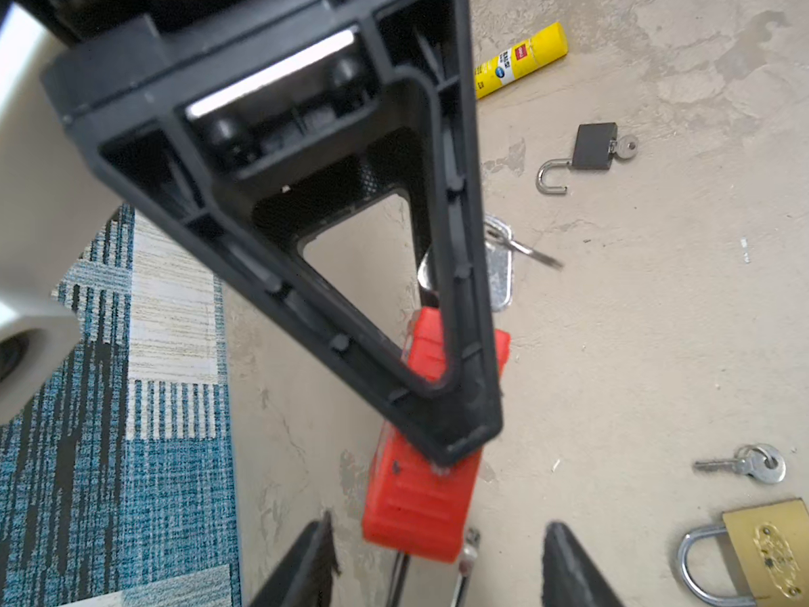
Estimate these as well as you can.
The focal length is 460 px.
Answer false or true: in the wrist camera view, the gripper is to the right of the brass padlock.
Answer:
False
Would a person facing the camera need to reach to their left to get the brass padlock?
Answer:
Yes
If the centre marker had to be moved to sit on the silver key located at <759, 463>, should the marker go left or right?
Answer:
Right
